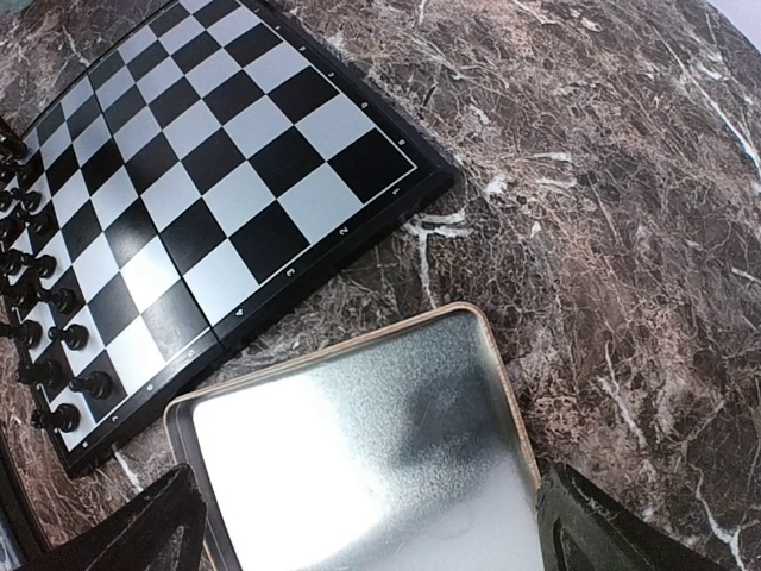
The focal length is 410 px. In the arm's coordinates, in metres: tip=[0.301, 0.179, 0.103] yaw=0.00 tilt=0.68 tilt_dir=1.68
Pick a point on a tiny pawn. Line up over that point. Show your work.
Tiny pawn: pixel (64, 419)
Spot straight below the gripper: (390, 440)
Gap right in the image ≈ -0.182 m
Gap up in the image ≈ -0.003 m
Image right, in the arm's axes = (cos(yaw), sin(yaw)) = (cos(0.00), sin(0.00)) = (1.000, 0.000)
Image up, in the arm's axes = (-sin(yaw), cos(yaw)) = (0.000, 1.000)
Move = gap right × image right + gap up × image up = -0.182 × (1.000, 0.000) + (-0.003) × (0.000, 1.000) = (-0.182, -0.003) m
Goal = tip + move = (0.301, 0.179) + (-0.182, -0.003) = (0.119, 0.176) m
Length of the move = √((-0.182)² + (-0.003)²) = 0.182 m
Lined up already (within 0.02 m)? 0.182 ≥ 0.02, so no
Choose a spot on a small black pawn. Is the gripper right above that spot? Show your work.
Small black pawn: pixel (75, 336)
Spot straight below the gripper: (390, 440)
Gap right in the image ≈ -0.177 m
Gap up in the image ≈ 0.045 m
Image right, in the arm's axes = (cos(yaw), sin(yaw)) = (cos(0.00), sin(0.00)) = (1.000, 0.000)
Image up, in the arm's axes = (-sin(yaw), cos(yaw)) = (0.000, 1.000)
Move = gap right × image right + gap up × image up = -0.177 × (1.000, 0.000) + 0.045 × (0.000, 1.000) = (-0.177, 0.045) m
Goal = tip + move = (0.301, 0.179) + (-0.177, 0.045) = (0.124, 0.224) m
Length of the move = √((-0.177)² + 0.045²) = 0.183 m
Lined up (within 0.02 m)? 0.183 ≥ 0.02, so no
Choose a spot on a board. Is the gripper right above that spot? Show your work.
Board: pixel (218, 165)
Spot straight below the gripper: (390, 440)
Gap right in the image ≈ -0.091 m
Gap up in the image ≈ 0.141 m
Image right, in the arm's axes = (cos(yaw), sin(yaw)) = (cos(0.00), sin(0.00)) = (1.000, 0.000)
Image up, in the arm's axes = (-sin(yaw), cos(yaw)) = (0.000, 1.000)
Move = gap right × image right + gap up × image up = -0.091 × (1.000, 0.000) + 0.141 × (0.000, 1.000) = (-0.091, 0.141) m
Goal = tip + move = (0.301, 0.179) + (-0.091, 0.141) = (0.210, 0.320) m
Length of the move = √((-0.091)² + 0.141²) = 0.168 m
Lined up (within 0.02 m)? 0.168 ≥ 0.02, so no
